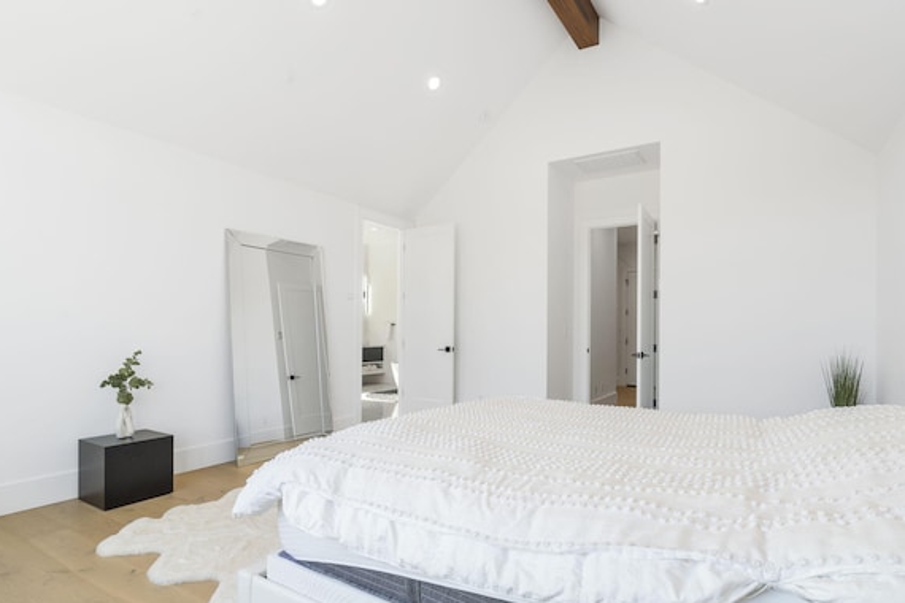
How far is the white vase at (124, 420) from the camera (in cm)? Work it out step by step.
Opposite edges: (127, 404), (124, 439)
True size ≈ 22.1 cm
Size in pixels = √((127 − 124)² + (439 − 404)²) = 35 px
Focal length ≈ 520 px
Distance = focal length × true size / size in pixels = 520 × 22.1 / 35 = 328.3 cm
